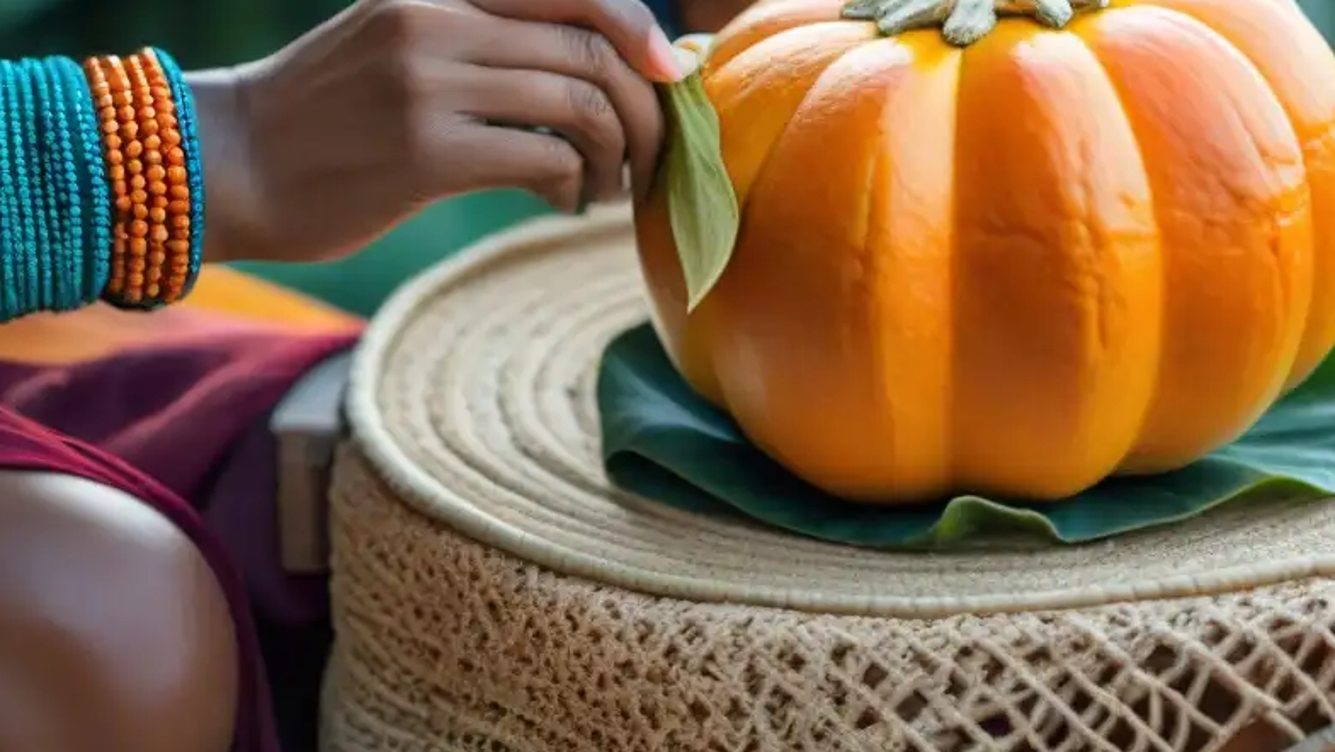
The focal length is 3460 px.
How far from the orange squash at pixel column 1019, row 215 is the green leaf at pixel column 1261, row 463 in metres?
0.119
The orange beaded bracelet at pixel column 143, row 179 — how long is it in metres?
0.073
How far away does the green leaf at pixel column 1261, row 463 sit from the point where this was shot in metres?
1.053
depth of the orange beaded bracelet at pixel column 143, row 179
In metres, please.
0.997
